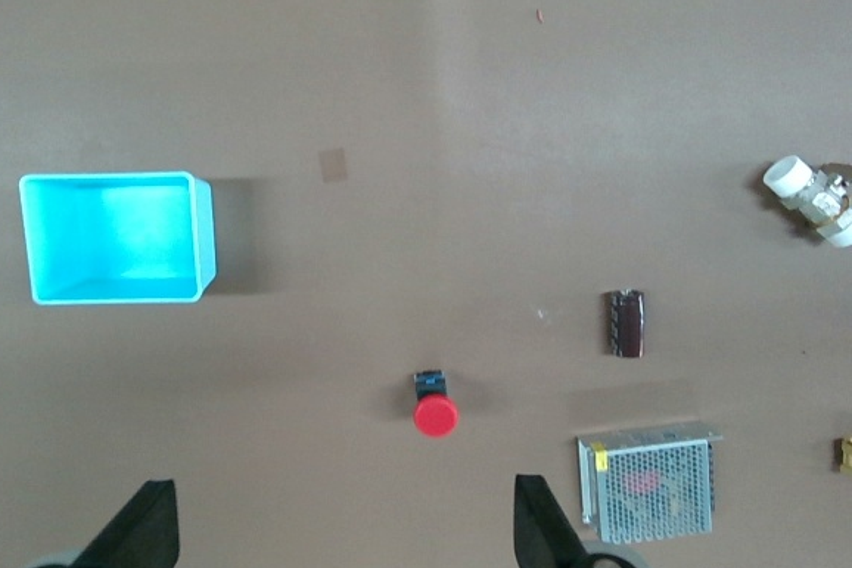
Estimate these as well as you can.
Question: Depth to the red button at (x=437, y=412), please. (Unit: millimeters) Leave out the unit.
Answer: 498

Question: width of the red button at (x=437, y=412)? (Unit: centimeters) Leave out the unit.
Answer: 3.9

